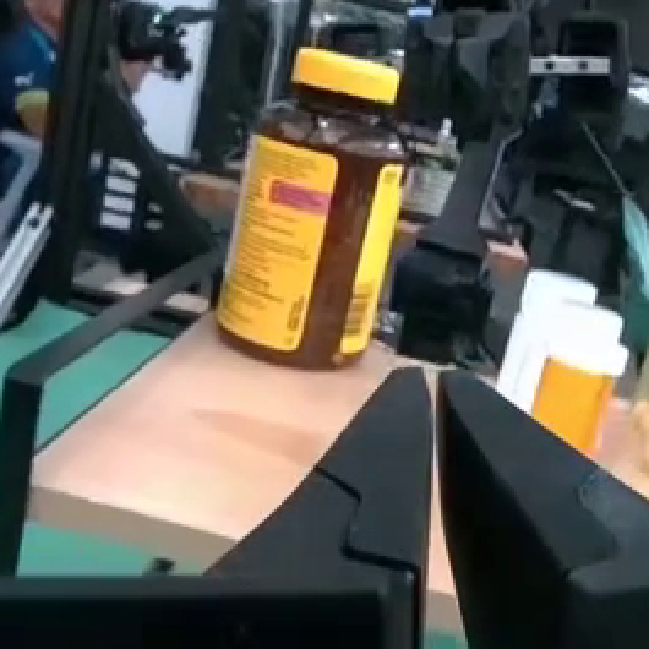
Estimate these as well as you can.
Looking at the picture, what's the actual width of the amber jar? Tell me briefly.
Somewhere near 2.6 inches.
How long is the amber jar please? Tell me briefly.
Looks like 5.1 inches.
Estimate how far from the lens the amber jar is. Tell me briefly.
Looks like 12.5 inches.
